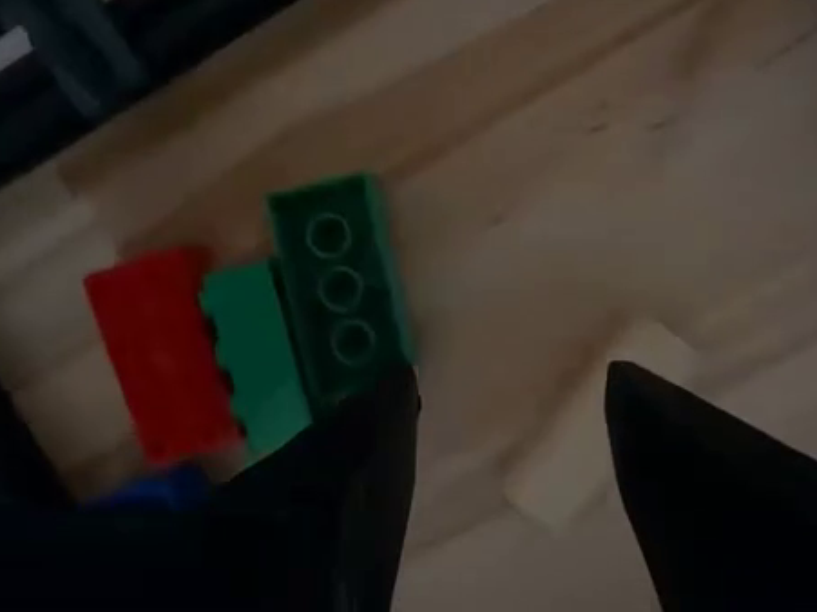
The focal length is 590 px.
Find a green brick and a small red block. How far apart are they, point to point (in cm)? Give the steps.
Green brick: pixel (238, 297), depth ≈ 16.7 cm
Small red block: pixel (142, 294), depth ≈ 17.7 cm
Gap in the image plane ≈ 3.3 cm
Depth gap = 17.7 - 16.7 = 1.0 cm
Total distance = sqrt(gap in the image plane^2 + depth gap^2) = sqrt(3.3^2 + 1.0^2) = 3.4 cm
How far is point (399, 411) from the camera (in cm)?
8.4
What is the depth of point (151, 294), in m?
0.177
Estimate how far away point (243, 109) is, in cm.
19.2
